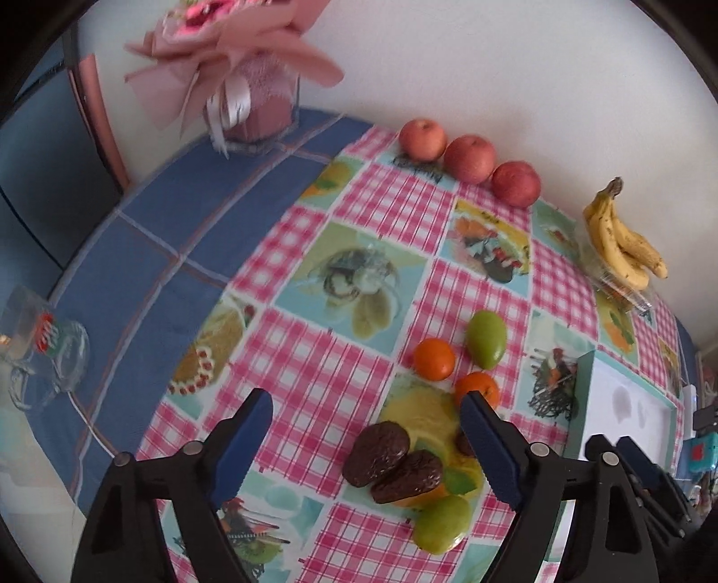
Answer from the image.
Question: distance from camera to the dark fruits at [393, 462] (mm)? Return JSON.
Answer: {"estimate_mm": 170}

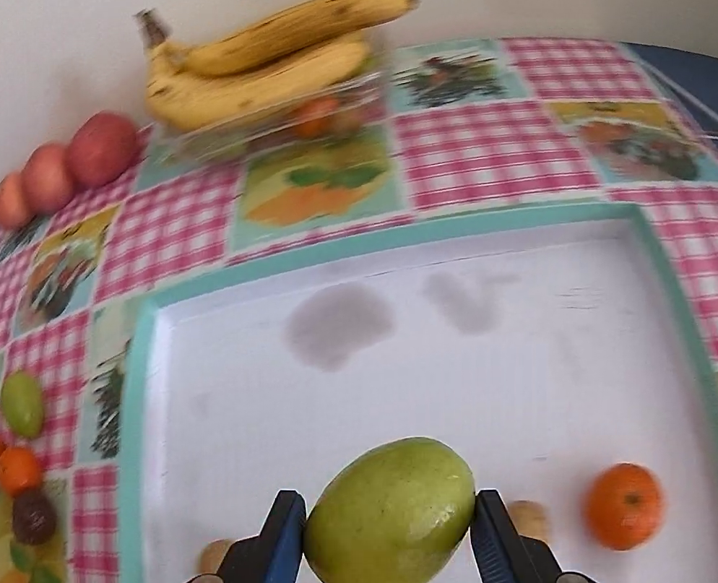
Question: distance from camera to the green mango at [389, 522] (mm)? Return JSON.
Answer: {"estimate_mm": 95}

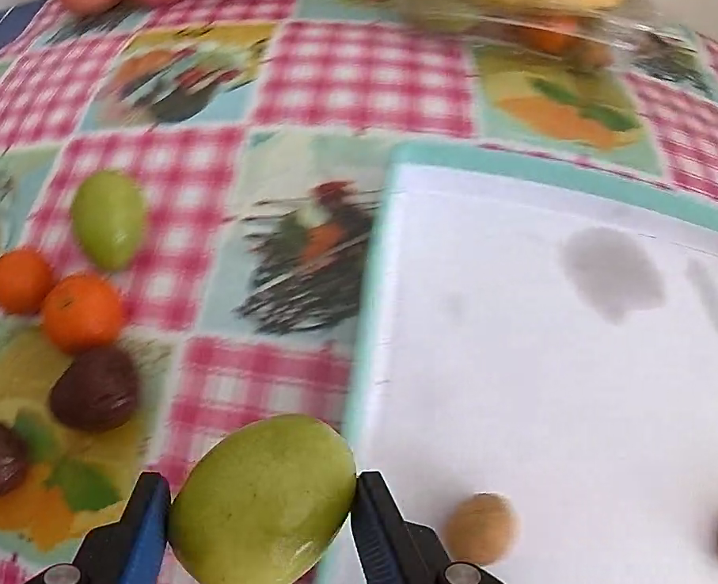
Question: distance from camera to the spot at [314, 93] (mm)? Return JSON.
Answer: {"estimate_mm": 268}

